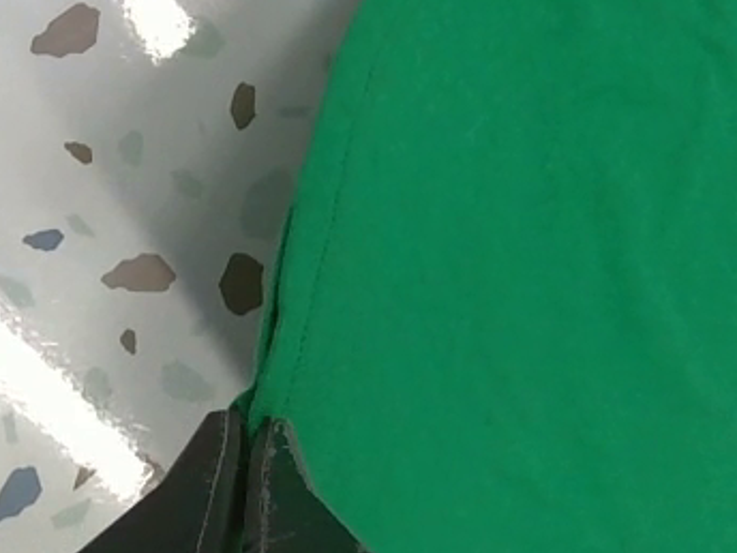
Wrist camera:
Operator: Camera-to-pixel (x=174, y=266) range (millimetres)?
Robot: 259 millimeters.
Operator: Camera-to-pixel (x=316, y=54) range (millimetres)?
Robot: 260 millimeters.
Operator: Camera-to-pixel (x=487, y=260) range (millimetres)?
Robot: 313 millimeters.
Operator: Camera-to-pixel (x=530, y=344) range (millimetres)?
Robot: 335 millimeters.
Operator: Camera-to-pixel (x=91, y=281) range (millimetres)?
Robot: 248 millimeters.
